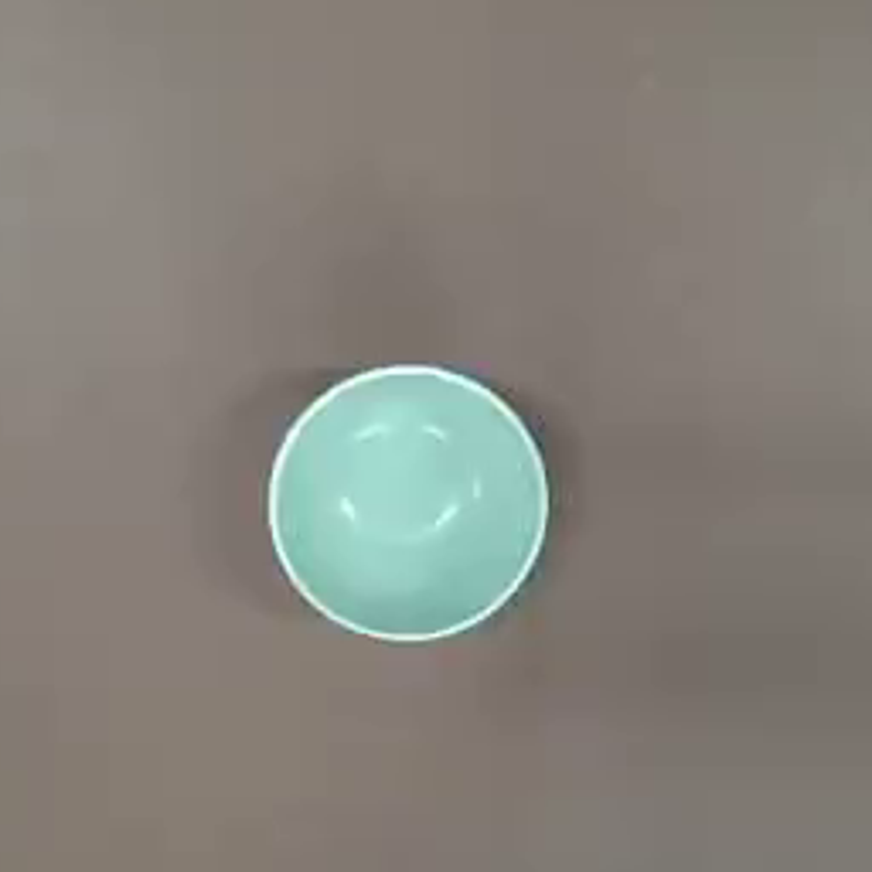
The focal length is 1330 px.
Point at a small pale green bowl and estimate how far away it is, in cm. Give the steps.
Pixel: (407, 492)
Edge pixels: (270, 504), (546, 504)
Apparent size = 546 - 270 = 276 px
Physical size ~ 12.1 cm
Distance from the camera = focal length * physical size / apparent size = 1330 * 12.1 / 276 = 58.3 cm
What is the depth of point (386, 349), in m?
0.613
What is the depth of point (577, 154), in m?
0.596
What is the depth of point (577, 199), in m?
0.600
